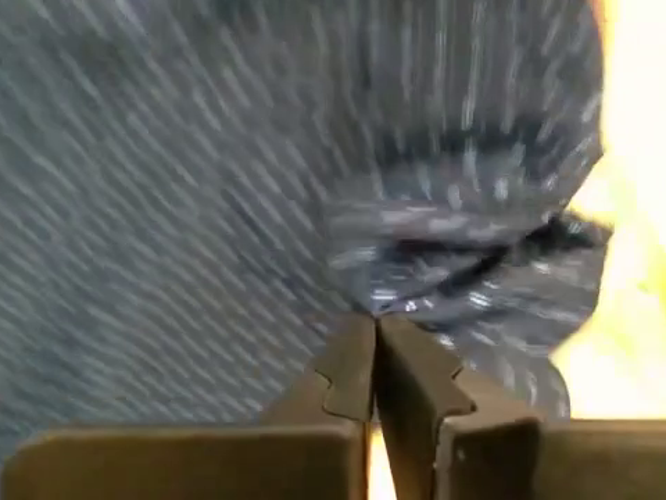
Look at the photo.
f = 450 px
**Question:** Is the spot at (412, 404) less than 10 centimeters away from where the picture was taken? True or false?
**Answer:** true

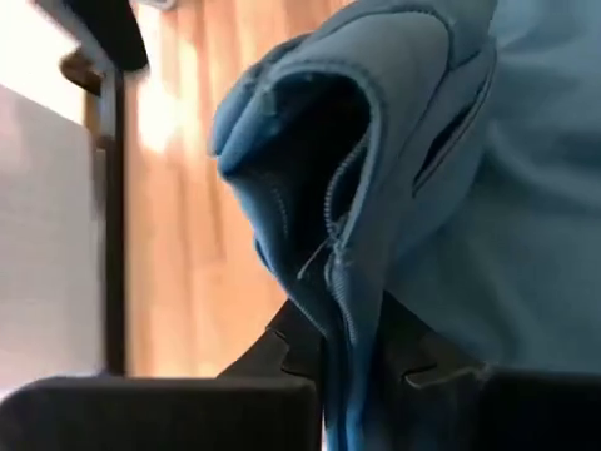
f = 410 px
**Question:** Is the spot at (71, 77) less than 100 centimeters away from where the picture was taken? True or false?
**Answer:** true

